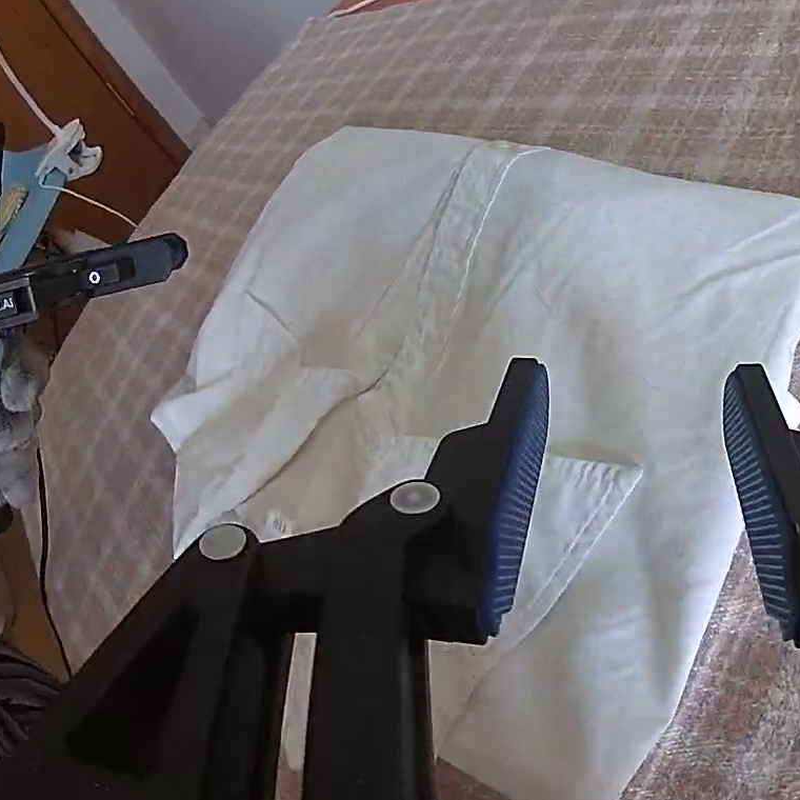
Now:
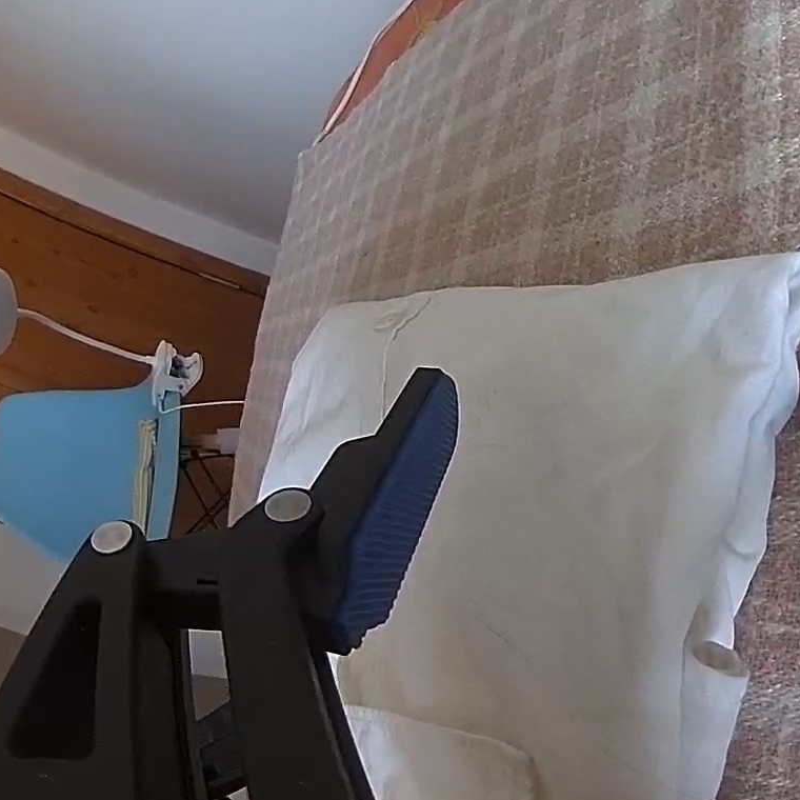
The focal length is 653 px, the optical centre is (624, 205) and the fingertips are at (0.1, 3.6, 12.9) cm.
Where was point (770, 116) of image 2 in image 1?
out of view
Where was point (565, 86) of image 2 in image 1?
[670, 70]
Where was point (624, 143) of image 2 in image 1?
[718, 122]
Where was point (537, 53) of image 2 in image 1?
[645, 38]
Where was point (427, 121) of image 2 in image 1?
[504, 43]
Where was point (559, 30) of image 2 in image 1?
[672, 31]
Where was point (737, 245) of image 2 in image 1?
out of view
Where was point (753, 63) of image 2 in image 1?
out of view
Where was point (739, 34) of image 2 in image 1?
out of view
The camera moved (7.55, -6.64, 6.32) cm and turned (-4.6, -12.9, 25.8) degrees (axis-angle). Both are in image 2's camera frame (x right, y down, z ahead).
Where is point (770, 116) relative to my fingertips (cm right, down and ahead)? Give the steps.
Same point in image 1: out of view, so can't triangulate
Depth: about 15.4 cm
Right of the camera = (x - centre x) * depth / focal length = (770 - 624) * 15.4 / 653 = 3.4 cm
Down from the camera = (y - centre y) * depth / focal length = (116 - 205) * 15.4 / 653 = -2.1 cm
From the fingertips = (right, down, depth) - fingertips = (3.4, -2.1, 15.4) - (0.1, 3.6, 12.9) = (3.3, -5.7, 2.5) cm
Is that point where the fingertips would close? no
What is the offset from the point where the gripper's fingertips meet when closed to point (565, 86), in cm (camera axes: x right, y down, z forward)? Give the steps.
Same point in image 1: (670, 70)
Lens distortion: small
Without the rotation = (670, 70) rotated by (4.6, 12.9, -25.8) degrees = (740, -30)
Parallax in x = 740 - 565 = 175 px
Pixels from centre = 740 - 624 = 116 px
Depth = (focal length * move right - pixels from centre * move ahead) / parallax = (653 * 7.55 - 116 * 6.32) / 175 = (4930.15 - 733.12) / 175 = 4197.03 / 175 = 24.0 cm
Right of the camera = (x - centre x) * depth / focal length = (565 - 624) * 24.0 / 653 = -2.2 cm
Down from the camera = (y - centre y) * depth / focal length = (86 - 205) * 24.0 / 653 = -4.4 cm
From the fingertips = (right, down, depth) - fingertips = (-2.2, -4.4, 24.0) - (0.1, 3.6, 12.9) = (-2.3, -8.0, 11.1) cm
Is that point where the fingertips would close? no
